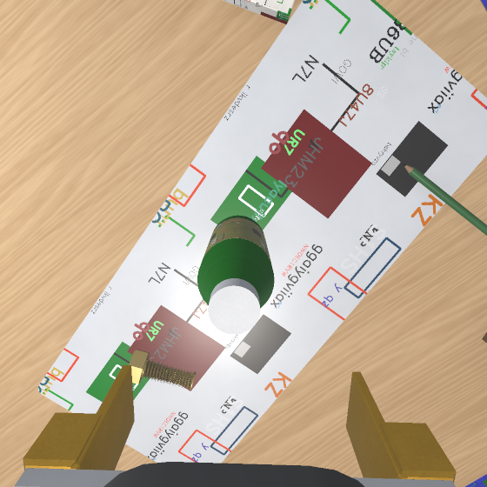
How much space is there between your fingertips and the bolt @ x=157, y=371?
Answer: It's 28.0 centimeters.
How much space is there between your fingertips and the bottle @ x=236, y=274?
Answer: It's 10.4 centimeters.
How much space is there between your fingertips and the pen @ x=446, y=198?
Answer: It's 31.4 centimeters.
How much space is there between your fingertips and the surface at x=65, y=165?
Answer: It's 31.1 centimeters.
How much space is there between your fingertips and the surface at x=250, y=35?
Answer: It's 31.2 centimeters.
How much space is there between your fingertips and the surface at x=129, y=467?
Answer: It's 39.4 centimeters.
